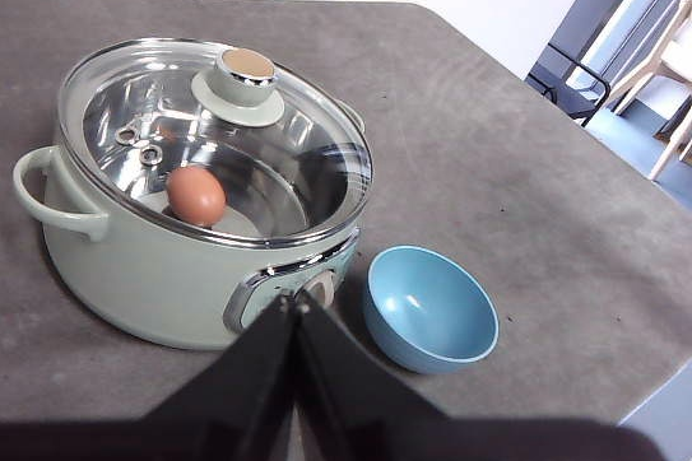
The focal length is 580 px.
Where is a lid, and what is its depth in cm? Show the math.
Position in the image: (149, 107)
Edges: (58, 109), (371, 175)
Span in the image = √((371 - 58)² + (175 - 109)²) = 320 px
True span ≈ 24.3 cm
Depth = focal length · true span / span in the image = 580 · 24.3 / 320 = 44.0 cm
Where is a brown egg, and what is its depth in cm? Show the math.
Position in the image: (198, 200)
Edges: (168, 196), (224, 196)
Span in the image = 224 - 168 = 56 px
True span ≈ 4.5 cm
Depth = focal length · true span / span in the image = 580 · 4.5 / 56 = 46.6 cm
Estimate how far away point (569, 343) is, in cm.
59.0
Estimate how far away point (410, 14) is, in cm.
117.5
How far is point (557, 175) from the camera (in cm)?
85.3
